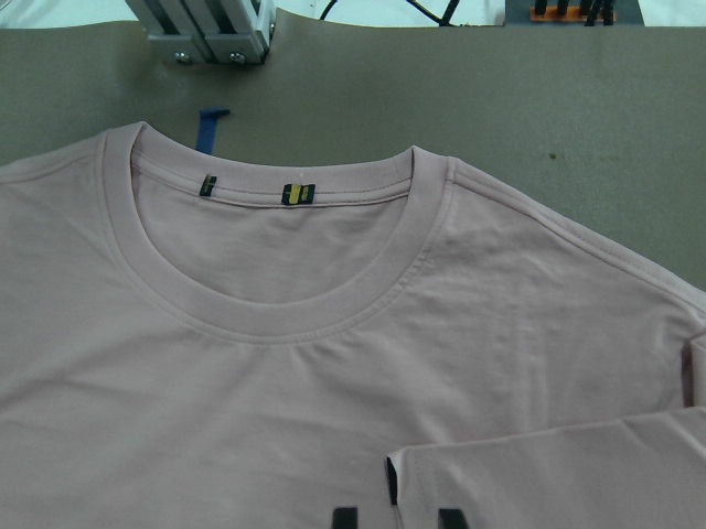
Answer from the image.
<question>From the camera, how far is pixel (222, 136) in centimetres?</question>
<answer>28.6 cm</answer>
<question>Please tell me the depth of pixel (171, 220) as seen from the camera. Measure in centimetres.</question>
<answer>27.4 cm</answer>
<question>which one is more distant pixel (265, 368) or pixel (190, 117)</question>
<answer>pixel (190, 117)</answer>
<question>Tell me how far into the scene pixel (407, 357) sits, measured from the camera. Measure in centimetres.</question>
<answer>23.7 cm</answer>
